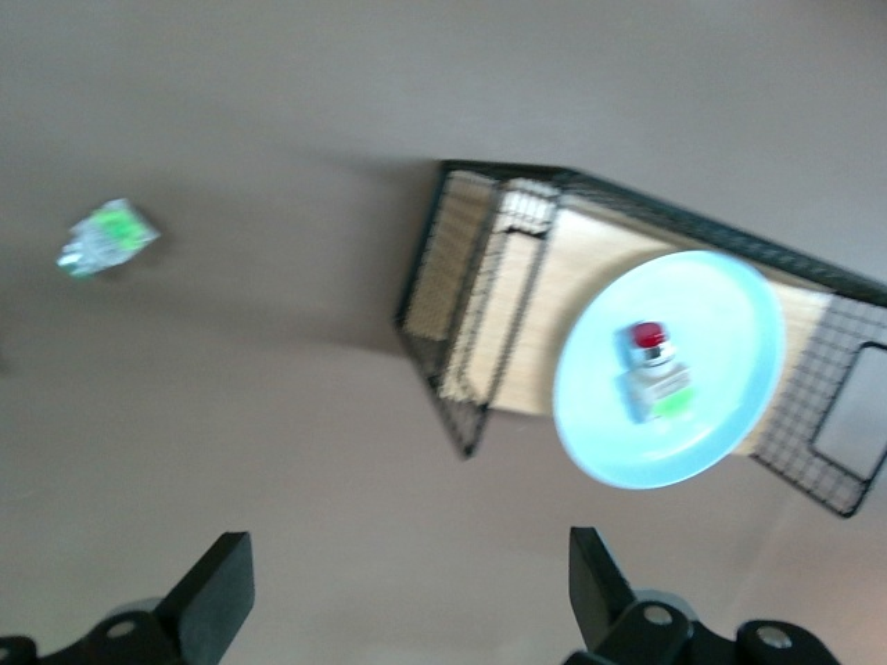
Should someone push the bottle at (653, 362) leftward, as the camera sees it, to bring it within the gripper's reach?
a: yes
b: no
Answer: a
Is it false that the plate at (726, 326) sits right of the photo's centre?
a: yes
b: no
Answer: b
